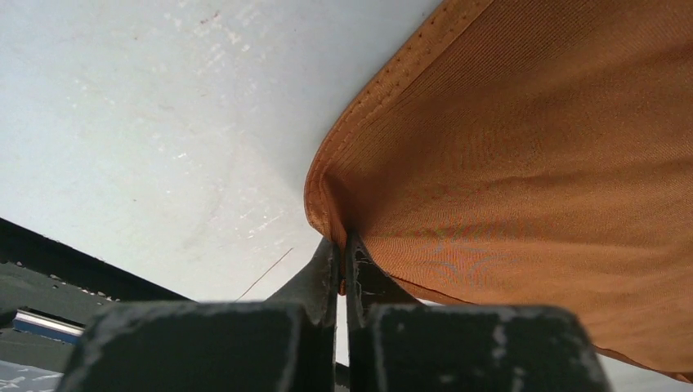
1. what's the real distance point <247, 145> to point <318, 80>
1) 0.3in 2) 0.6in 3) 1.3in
3)
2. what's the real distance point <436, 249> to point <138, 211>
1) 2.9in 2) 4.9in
2)
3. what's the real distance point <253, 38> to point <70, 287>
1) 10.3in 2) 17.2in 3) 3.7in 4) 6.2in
4)
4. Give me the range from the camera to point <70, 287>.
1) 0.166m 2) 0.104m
1)
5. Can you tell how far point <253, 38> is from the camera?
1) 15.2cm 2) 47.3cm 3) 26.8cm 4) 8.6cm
4)
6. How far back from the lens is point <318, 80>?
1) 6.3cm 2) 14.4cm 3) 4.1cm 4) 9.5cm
4)
